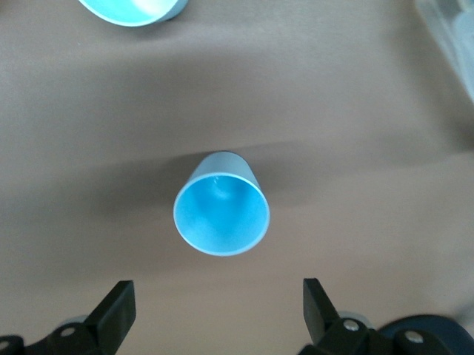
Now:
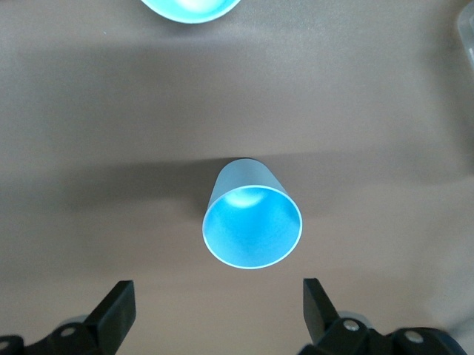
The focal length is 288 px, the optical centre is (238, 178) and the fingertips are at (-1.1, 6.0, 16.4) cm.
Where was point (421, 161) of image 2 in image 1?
[400, 142]
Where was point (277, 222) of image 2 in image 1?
[251, 210]
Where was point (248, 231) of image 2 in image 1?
[226, 220]
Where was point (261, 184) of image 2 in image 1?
[225, 172]
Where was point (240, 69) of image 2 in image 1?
[206, 67]
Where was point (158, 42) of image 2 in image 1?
[128, 48]
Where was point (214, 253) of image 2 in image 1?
[189, 241]
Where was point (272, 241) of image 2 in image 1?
[246, 227]
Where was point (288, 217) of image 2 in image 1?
[259, 203]
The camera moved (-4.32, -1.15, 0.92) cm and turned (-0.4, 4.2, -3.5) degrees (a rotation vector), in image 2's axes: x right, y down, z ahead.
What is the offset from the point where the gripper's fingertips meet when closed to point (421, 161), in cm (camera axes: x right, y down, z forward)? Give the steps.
Same point in image 1: (400, 142)
Lens distortion: small
Corrected for the turn = (400, 142) rotated by (0.4, -4.2, 3.5) degrees = (375, 150)
Parallax in x = 375 - 421 = -46 px
Pixels from centre = 375 - 238 = 137 px
Depth = (focal length * move right - pixels from centre * move ahead) / parallax = (288 * (-4.32) - 137 * 0.92) / (-46) = (-1244.16 - 126.04) / (-46) = -1370.2 / (-46) = 29.8 cm
Right of the camera ~ 19.2 cm
Down from the camera ~ -1.8 cm
From the fingertips = (right, down, depth) - fingertips = (19.2, -1.8, 29.8) - (-1.1, 6.0, 16.4) = (20.3, -7.8, 13.4) cm
If I closed now, would that point be between the fingertips? no
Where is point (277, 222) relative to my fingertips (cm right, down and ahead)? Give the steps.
Same point in image 1: (251, 210)
Lens distortion: small
Corrected for the turn = (251, 210) rotated by (0.4, -4.2, 3.5) degrees = (228, 208)
Parallax in x = 228 - 277 = -49 px
Pixels from centre = 228 - 238 = -10 px
Depth = (focal length * move right - pixels from centre * move ahead) / parallax = (288 * (-4.32) - (-10) * 0.92) / (-49) = (-1244.16 - (-9.2)) / (-49) = -1234.96 / (-49) = 25.2 cm
Right of the camera = (x - centre x) * depth / focal length = (277 - 238) * 25.2 / 288 = 3.4 cm
Down from the camera = (y - centre y) * depth / focal length = (222 - 178) * 25.2 / 288 = 3.8 cm
From the fingertips = (right, down, depth) - fingertips = (3.4, 3.8, 25.2) - (-1.1, 6.0, 16.4) = (4.5, -2.2, 8.8) cm
If I closed now, would that point be between the fingertips? no
